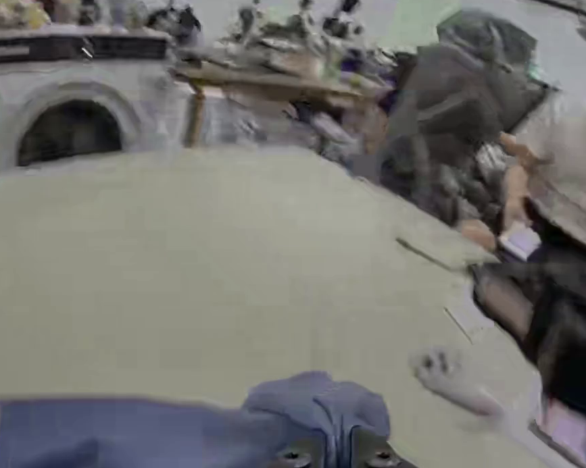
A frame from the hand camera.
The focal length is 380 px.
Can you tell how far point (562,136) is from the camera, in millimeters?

Approximately 899 millimeters

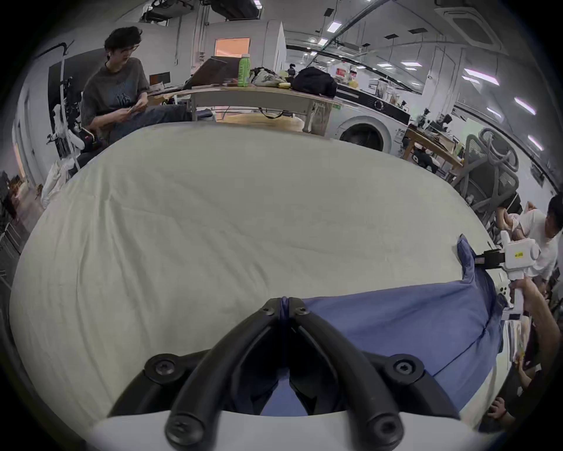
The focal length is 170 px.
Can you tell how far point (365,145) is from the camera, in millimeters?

Approximately 1007 millimeters

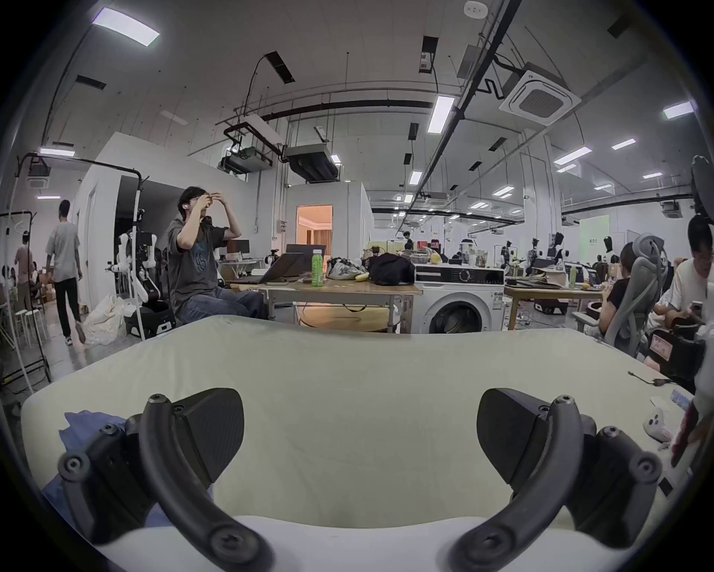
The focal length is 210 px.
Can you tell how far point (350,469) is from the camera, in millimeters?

Approximately 242 millimeters

